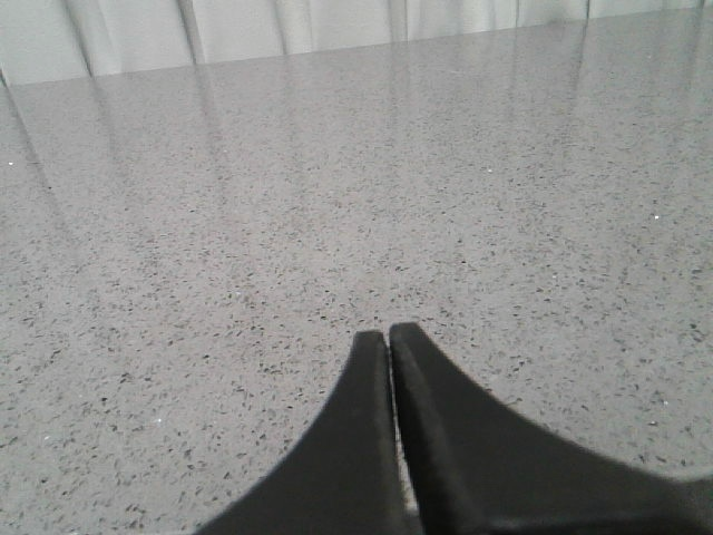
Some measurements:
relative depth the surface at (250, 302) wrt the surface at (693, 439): 0.083 m
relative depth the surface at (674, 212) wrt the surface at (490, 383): 0.088 m
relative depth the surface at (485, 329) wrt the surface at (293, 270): -0.050 m
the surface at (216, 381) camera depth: 0.219 m
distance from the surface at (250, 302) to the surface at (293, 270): 0.030 m
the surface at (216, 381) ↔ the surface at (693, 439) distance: 0.168 m
